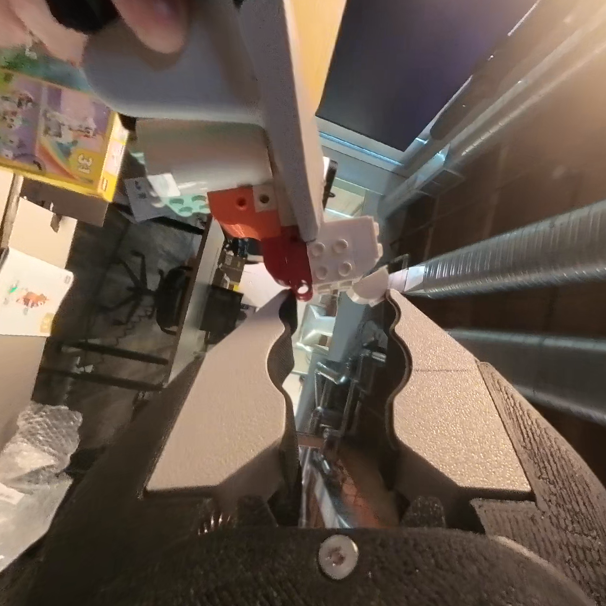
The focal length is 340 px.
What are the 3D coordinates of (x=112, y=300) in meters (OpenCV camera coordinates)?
(-1.518, -0.001, 2.968)

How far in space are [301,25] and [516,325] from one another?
10.193 feet

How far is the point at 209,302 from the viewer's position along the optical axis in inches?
132.59

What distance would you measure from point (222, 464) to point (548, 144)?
3.701 metres

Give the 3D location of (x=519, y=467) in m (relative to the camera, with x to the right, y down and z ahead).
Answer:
(0.043, 0.033, 0.060)

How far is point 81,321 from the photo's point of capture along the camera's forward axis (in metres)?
2.577

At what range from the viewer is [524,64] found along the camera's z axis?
8.357 feet

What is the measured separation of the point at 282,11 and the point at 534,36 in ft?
5.725

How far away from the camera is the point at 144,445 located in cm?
7.4

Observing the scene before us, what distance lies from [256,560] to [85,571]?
2.7 cm

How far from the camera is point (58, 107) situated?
0.441m

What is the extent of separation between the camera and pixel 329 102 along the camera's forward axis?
209.3 centimetres

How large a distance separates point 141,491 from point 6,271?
2.028 feet

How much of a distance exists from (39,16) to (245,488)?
15.3 centimetres

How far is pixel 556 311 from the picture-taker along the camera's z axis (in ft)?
8.212

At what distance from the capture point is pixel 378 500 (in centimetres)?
351.0

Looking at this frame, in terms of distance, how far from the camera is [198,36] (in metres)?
0.102

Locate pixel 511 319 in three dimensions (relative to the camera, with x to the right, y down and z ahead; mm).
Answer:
(1952, 164, 2924)
